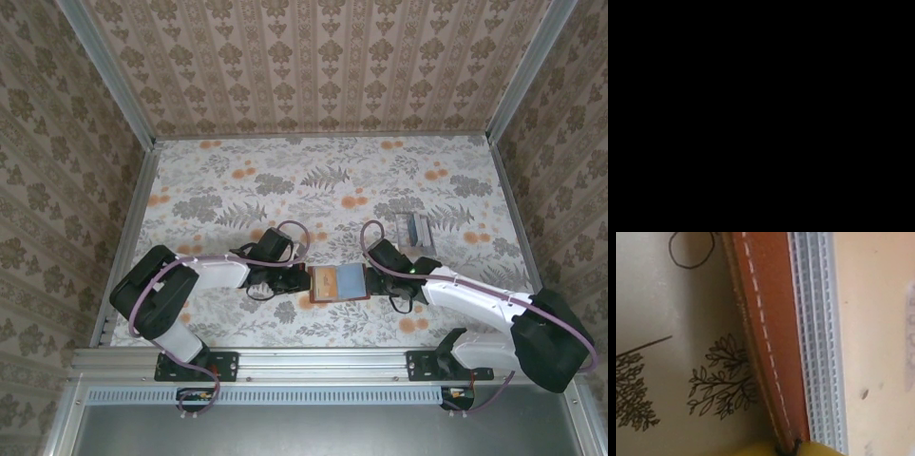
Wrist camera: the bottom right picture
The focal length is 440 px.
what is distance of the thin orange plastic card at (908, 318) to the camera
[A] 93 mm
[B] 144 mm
A
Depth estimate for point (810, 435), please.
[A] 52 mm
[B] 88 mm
B
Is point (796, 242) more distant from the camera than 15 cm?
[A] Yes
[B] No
B
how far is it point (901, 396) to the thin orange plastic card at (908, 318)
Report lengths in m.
0.019 m
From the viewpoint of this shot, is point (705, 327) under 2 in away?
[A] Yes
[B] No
B
